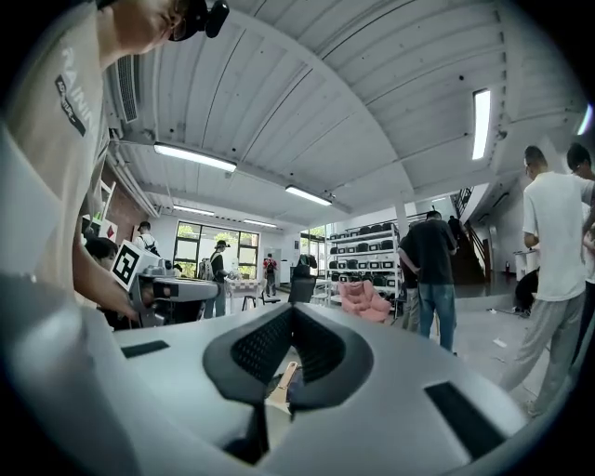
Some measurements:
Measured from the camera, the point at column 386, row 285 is 2.77 m away.
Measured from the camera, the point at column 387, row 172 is 2.34 m away.
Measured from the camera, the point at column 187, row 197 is 3.19 m away.
